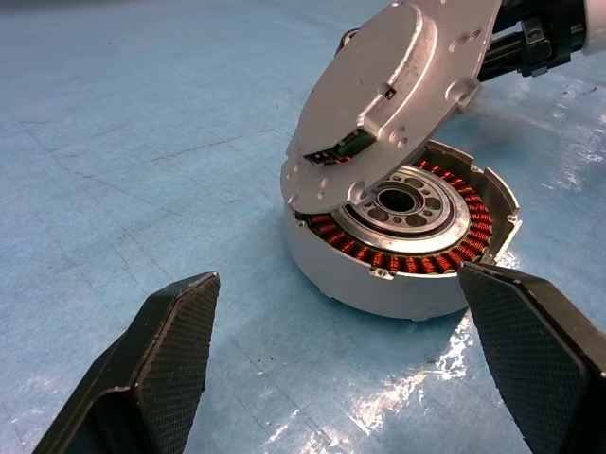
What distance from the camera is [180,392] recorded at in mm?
75

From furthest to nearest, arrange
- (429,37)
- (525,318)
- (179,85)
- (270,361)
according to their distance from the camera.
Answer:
(179,85) > (270,361) > (429,37) > (525,318)

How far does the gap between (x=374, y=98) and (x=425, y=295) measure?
0.212ft

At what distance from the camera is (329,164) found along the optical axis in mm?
119

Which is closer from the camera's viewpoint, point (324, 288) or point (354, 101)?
point (354, 101)

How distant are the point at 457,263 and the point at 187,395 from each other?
3.79 inches

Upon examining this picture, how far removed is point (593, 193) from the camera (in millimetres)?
209

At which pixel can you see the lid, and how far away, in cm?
(393,94), 10.3 cm

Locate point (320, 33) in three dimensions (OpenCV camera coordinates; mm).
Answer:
(17, -197, 371)

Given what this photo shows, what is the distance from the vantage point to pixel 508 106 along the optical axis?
282 millimetres

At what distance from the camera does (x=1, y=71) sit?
10.17 inches

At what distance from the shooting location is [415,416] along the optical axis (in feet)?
0.378

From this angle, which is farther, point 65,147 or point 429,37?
point 65,147

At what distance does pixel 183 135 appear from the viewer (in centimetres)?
21.5

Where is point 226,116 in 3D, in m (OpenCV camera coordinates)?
(-0.048, -0.071, 0.233)

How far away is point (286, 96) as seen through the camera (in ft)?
0.844

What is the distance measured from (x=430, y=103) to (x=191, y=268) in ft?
0.346

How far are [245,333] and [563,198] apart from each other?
186 mm
